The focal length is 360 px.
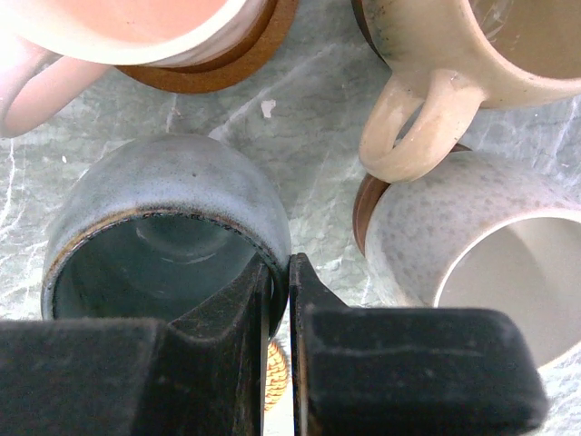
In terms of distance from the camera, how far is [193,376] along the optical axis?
0.048 m

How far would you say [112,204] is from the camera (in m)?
0.107

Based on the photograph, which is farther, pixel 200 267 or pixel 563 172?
pixel 563 172

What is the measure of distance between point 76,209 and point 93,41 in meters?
0.051

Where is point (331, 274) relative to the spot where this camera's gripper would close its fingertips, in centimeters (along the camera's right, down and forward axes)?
(2.6, 2.2, 8.3)

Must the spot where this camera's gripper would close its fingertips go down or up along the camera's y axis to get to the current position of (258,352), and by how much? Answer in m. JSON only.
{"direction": "down", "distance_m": 0.018}

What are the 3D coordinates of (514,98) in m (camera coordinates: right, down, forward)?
(0.070, -0.038, 0.115)

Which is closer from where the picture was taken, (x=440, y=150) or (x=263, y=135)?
(x=440, y=150)

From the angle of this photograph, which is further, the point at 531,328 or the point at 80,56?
the point at 531,328

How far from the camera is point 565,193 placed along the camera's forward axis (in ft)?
0.451

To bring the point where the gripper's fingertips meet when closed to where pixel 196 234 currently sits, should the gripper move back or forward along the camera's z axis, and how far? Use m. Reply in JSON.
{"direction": "forward", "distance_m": 0.050}

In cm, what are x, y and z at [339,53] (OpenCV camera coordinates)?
(2.2, -8.5, 18.6)

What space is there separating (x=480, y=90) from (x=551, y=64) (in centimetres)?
4.4

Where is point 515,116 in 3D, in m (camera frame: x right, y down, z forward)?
(0.126, -0.057, 0.205)

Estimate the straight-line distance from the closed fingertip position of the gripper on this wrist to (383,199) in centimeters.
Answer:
5.9

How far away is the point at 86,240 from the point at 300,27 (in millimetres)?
142

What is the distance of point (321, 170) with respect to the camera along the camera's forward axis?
0.680ft

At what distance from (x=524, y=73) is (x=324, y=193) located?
0.124 metres

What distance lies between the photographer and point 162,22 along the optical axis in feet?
0.542

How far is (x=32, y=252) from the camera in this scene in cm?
21.2

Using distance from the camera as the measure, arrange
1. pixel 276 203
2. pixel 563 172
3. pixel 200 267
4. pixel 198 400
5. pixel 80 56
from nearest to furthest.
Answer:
pixel 198 400
pixel 80 56
pixel 276 203
pixel 200 267
pixel 563 172

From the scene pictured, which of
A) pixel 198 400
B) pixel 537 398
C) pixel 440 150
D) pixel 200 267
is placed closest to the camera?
pixel 537 398

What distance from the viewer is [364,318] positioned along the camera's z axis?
34mm

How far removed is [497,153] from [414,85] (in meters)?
0.108

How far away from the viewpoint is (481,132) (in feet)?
0.677

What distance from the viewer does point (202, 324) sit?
7.4 centimetres

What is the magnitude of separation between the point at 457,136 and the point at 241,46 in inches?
4.23
